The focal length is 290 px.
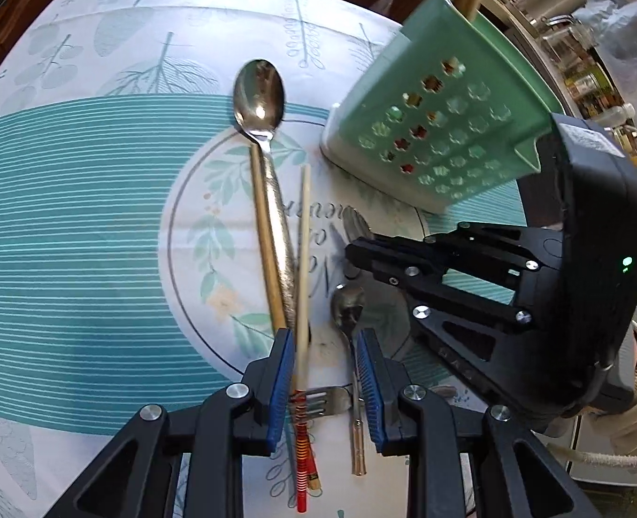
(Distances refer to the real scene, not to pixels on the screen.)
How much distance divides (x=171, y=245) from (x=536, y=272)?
21.3 centimetres

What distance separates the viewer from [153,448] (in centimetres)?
6.0

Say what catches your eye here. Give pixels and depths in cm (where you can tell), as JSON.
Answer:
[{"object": "pale chopstick", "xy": [305, 228], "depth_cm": 20.1}, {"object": "green utensil caddy", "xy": [441, 135], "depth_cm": 16.5}, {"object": "fork", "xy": [329, 400], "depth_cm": 17.2}, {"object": "teal tablecloth", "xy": [65, 238]}, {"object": "brown chopstick", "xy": [267, 247], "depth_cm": 18.3}, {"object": "large spoon", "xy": [260, 97], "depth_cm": 18.9}]

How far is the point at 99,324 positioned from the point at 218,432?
132 millimetres

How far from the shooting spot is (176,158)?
0.18 meters

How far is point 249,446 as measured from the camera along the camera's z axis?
0.235ft

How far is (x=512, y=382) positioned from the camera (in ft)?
0.28

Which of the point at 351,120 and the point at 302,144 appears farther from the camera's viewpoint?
the point at 302,144

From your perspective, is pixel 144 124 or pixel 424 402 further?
pixel 144 124

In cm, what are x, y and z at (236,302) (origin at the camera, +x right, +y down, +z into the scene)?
(-5.2, 2.8, 17.9)

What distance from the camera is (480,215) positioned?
11.42 inches

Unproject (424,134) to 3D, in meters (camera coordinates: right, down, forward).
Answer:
(0.069, -0.082, 0.169)

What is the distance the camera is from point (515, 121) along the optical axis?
0.13 meters

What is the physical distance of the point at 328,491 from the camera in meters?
0.17

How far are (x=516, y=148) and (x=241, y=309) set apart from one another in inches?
8.27

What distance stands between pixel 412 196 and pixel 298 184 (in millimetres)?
97

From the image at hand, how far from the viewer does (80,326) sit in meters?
0.13
